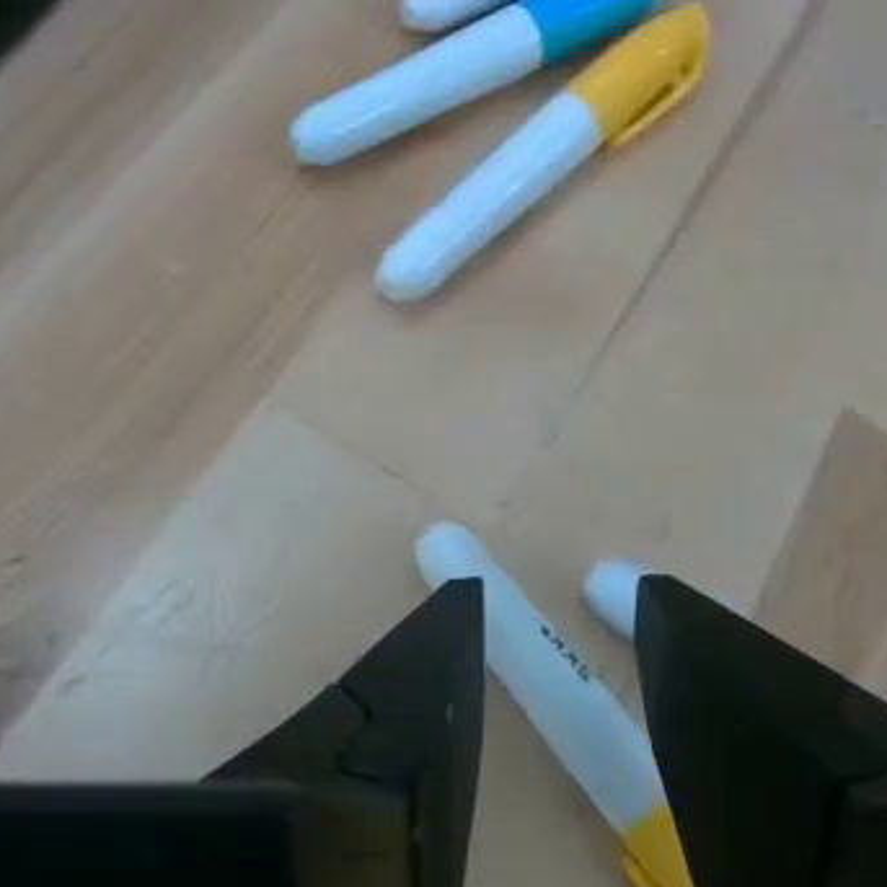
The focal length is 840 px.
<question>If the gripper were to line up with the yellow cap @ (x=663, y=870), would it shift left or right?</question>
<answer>Right.</answer>
